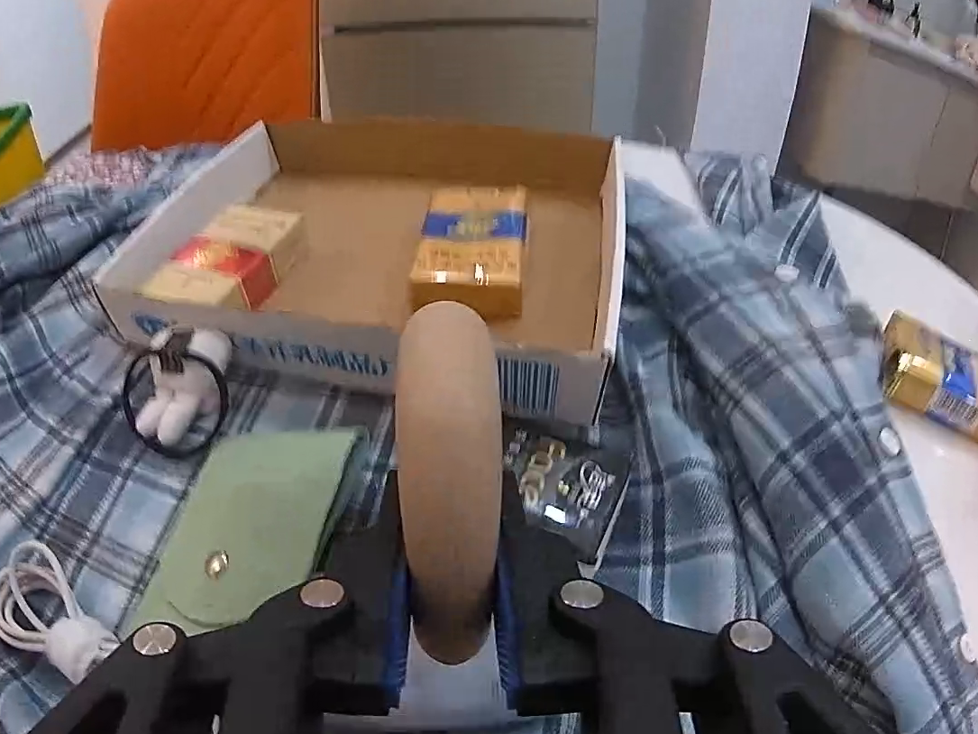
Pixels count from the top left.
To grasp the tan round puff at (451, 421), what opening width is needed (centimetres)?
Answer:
The tan round puff at (451, 421): about 1.7 cm.
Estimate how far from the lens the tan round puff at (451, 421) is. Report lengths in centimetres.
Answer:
Somewhere near 8.9 cm.
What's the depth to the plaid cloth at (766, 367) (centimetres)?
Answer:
It's 18.8 cm away.
